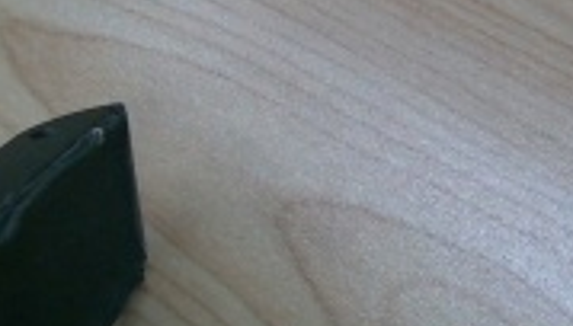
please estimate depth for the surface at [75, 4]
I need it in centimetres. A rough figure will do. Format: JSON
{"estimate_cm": 12}

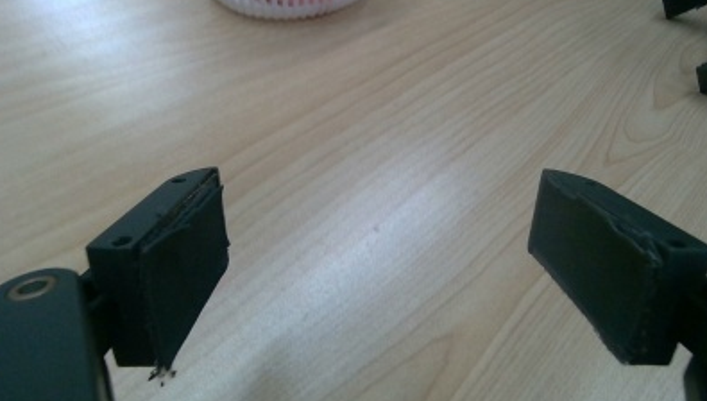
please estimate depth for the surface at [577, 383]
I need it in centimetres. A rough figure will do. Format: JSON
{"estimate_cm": 15}

